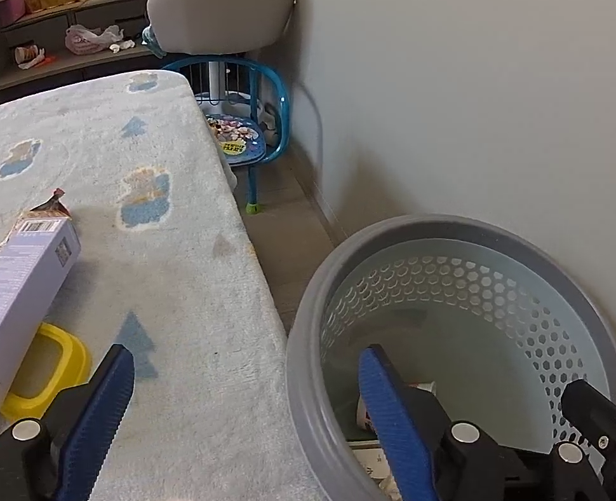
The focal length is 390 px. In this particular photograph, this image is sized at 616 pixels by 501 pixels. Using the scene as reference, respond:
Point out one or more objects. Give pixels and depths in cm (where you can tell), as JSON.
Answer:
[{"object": "torn foil scrap", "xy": [52, 208]}, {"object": "lilac carton", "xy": [6, 315], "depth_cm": 16.7}, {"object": "yellow lid", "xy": [51, 375], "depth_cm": 18.4}, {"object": "blanket-covered bench", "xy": [181, 273], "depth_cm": 26.9}]

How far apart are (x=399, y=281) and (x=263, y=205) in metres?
0.741

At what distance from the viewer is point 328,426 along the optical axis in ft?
0.568

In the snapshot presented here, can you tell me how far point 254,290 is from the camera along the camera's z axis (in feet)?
0.871

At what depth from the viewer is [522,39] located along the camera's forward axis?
0.334 metres

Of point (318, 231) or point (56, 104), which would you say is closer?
point (56, 104)

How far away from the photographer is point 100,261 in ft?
0.880

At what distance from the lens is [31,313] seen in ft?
0.625

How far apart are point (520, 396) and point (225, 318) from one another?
0.290 metres

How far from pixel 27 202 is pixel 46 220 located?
118mm

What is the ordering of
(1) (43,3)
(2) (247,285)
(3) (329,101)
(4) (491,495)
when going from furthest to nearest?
1. (1) (43,3)
2. (3) (329,101)
3. (2) (247,285)
4. (4) (491,495)

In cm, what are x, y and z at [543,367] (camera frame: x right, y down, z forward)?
(22.3, 10.3, 30.4)

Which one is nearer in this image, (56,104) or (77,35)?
(56,104)

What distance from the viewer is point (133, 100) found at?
468 mm

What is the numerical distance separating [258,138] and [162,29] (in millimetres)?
366

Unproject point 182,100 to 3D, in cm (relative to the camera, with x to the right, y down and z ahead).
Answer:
(-16.0, -19.9, 47.0)

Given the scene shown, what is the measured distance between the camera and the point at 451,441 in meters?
0.074

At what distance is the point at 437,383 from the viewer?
1.342 ft
